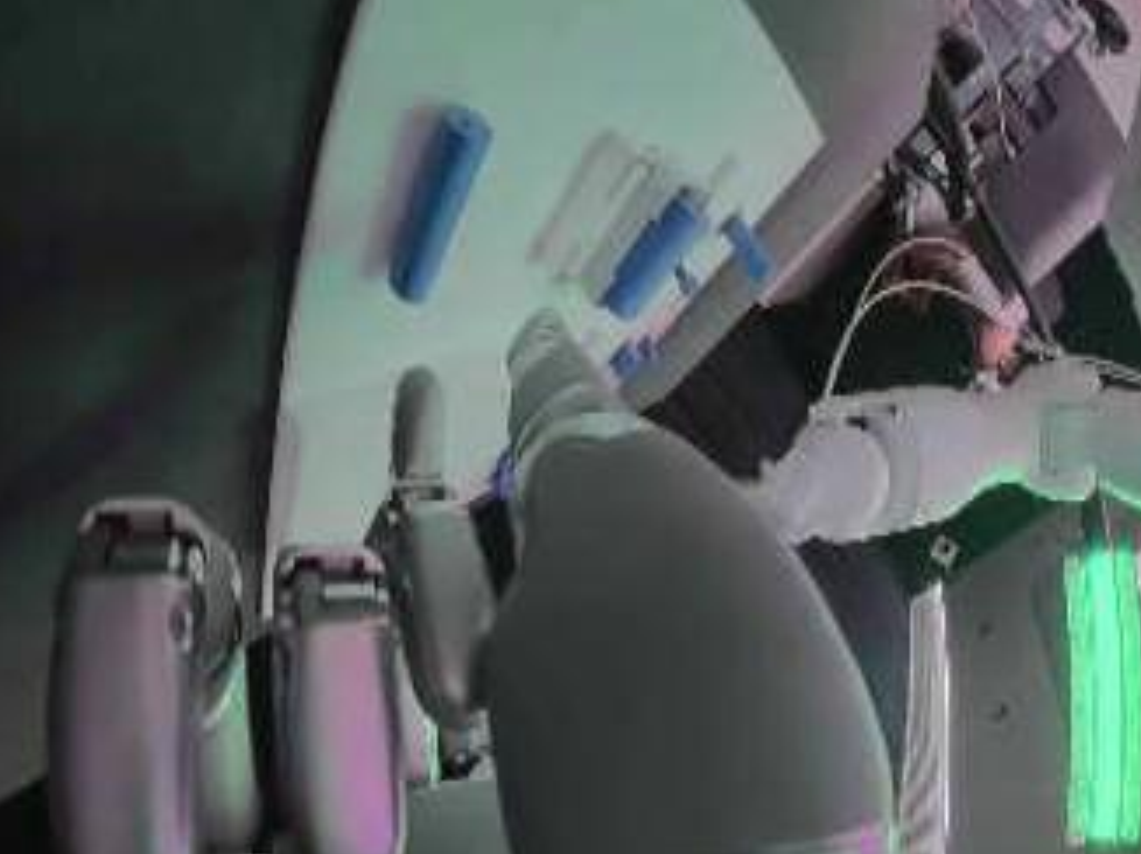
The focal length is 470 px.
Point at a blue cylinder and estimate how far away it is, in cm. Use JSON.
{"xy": [456, 148], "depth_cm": 10.4}
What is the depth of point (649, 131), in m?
0.165
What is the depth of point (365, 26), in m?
0.077
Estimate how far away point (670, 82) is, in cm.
14.6
